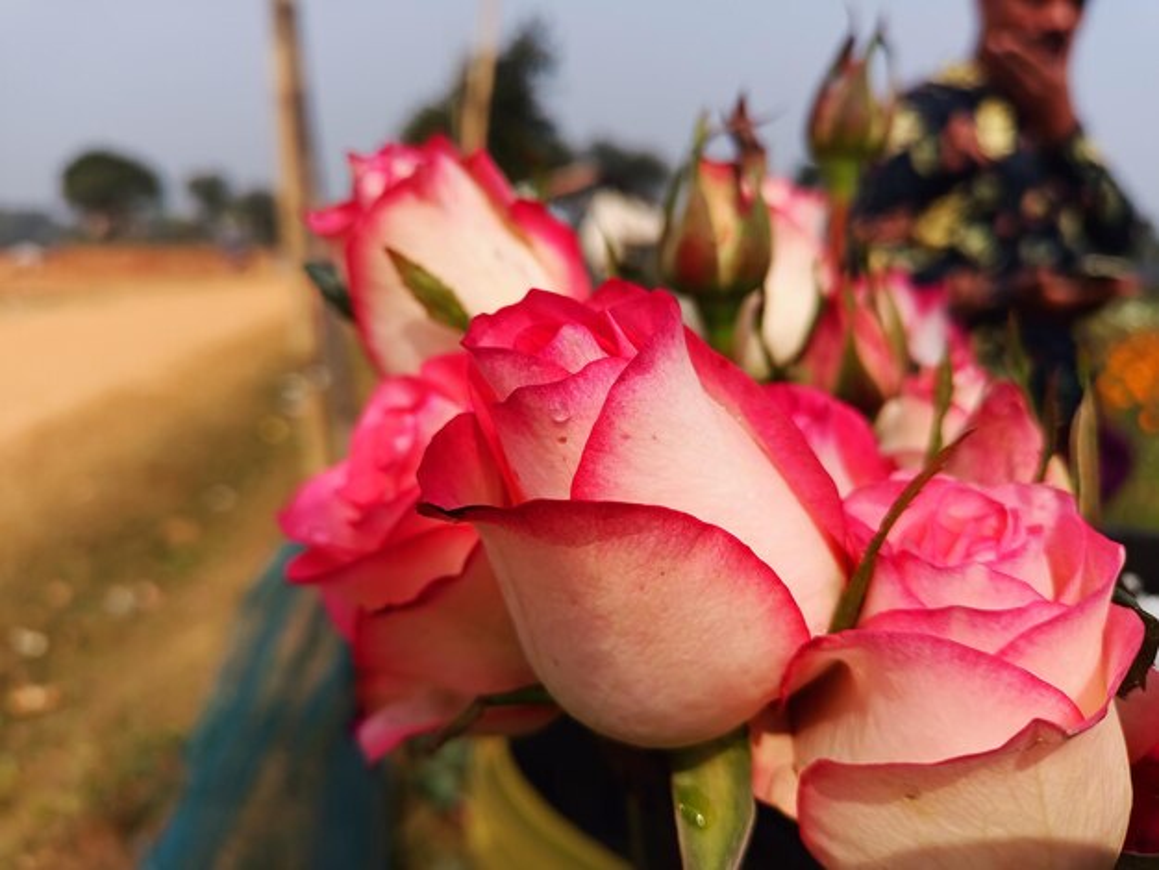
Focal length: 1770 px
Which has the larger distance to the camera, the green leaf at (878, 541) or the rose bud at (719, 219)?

the rose bud

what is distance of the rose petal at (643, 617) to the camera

240 millimeters

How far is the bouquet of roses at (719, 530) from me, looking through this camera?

234 millimeters

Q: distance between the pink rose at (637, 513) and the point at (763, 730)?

55 millimeters

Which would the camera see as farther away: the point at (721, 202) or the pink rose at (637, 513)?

the point at (721, 202)

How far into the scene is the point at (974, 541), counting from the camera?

249 millimeters

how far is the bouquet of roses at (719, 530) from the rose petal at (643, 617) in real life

17 millimeters

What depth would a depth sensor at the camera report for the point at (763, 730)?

265 millimeters

